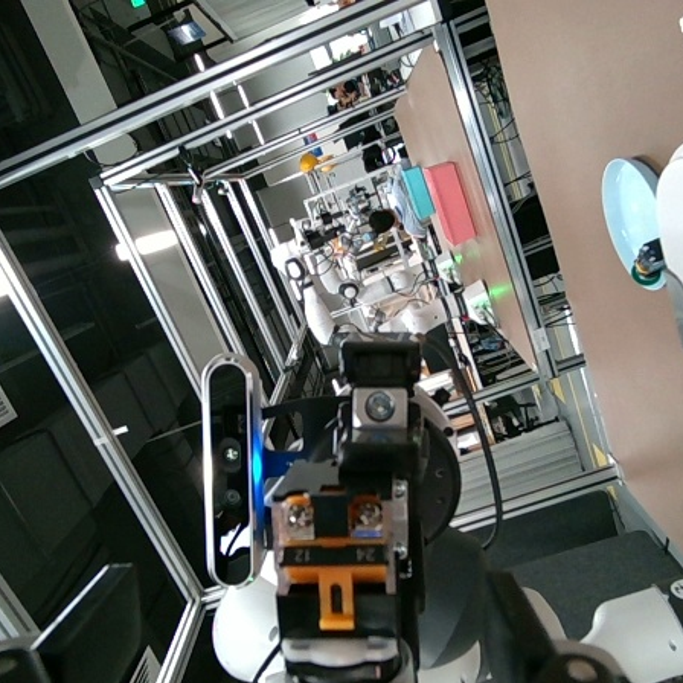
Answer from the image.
To center the switch seen at x=348, y=557 on the tool axis, the gripper moves 0.9 cm to the right and 1.2 cm up.
From where the picture was taken, the switch seen at x=348, y=557 is about 15.3 cm away.
